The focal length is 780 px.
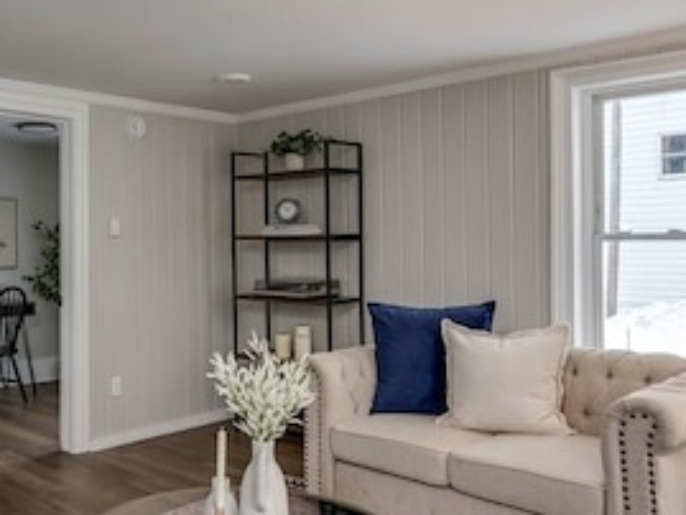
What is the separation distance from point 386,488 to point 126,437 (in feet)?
6.44

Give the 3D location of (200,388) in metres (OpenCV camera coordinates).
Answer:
(-0.99, 0.90, 5.28)

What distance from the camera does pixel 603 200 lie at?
166 inches

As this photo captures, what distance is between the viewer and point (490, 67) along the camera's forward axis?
14.1ft

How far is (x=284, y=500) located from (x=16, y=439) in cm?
303

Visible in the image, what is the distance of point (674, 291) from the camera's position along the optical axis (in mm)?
4048

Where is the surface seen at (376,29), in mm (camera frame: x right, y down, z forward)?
(125, -999, 3458)

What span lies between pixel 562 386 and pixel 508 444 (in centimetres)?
52

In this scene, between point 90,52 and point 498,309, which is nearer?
point 90,52

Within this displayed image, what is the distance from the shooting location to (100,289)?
14.9ft

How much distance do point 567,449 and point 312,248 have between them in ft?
7.47

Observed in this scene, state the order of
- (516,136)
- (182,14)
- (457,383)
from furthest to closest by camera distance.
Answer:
(516,136) → (457,383) → (182,14)

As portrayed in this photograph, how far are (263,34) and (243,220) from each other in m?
2.18

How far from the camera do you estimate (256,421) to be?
7.39ft

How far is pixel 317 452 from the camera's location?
367 cm

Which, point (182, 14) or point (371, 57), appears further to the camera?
point (371, 57)

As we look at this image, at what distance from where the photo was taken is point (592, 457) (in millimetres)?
3186

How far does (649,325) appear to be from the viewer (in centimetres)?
412

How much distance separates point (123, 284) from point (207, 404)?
117cm

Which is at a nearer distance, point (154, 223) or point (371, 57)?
point (371, 57)

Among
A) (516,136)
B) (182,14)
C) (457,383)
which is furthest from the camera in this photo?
(516,136)

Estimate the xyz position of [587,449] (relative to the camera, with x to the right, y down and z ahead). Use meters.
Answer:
(0.89, 0.73, 3.29)

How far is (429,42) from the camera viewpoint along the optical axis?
147 inches
